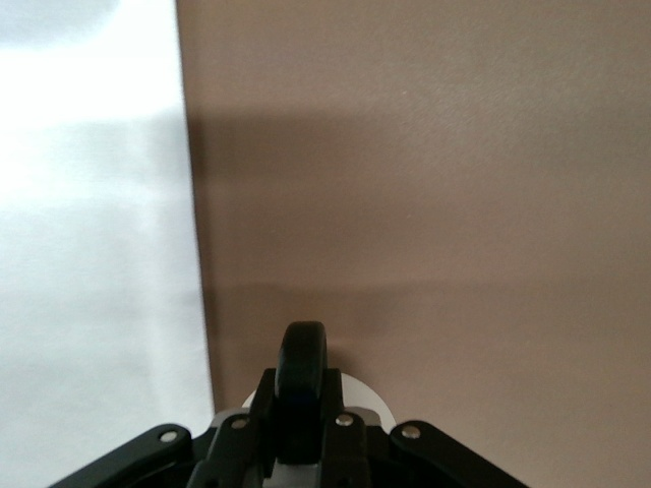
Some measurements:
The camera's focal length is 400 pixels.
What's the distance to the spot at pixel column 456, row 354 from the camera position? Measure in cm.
22.2
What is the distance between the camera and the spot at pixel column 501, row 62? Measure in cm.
18.0
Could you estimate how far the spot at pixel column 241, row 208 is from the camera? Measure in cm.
20.4
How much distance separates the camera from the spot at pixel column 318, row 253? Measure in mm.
209
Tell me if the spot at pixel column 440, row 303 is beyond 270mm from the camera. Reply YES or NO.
NO.
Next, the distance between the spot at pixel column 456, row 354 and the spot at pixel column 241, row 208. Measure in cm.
14.3
